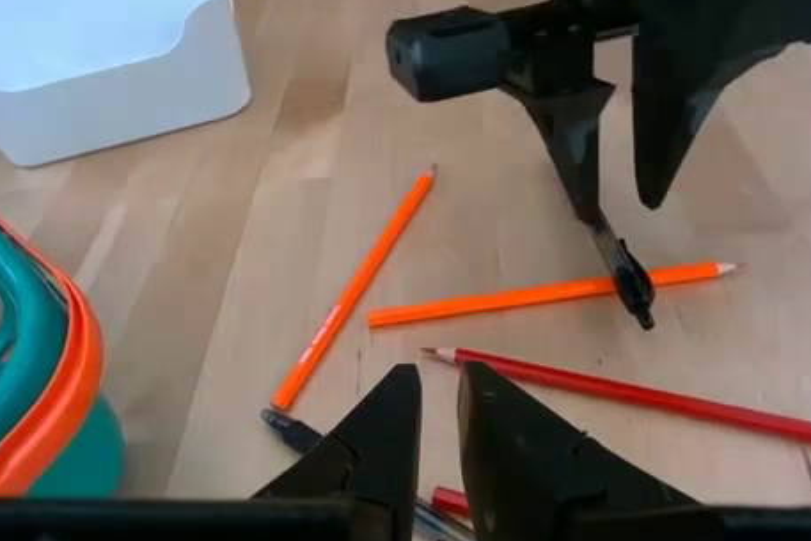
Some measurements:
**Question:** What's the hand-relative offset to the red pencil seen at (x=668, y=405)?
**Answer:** Right by 0.096 meters, down by 0.060 meters and forward by 0.094 meters

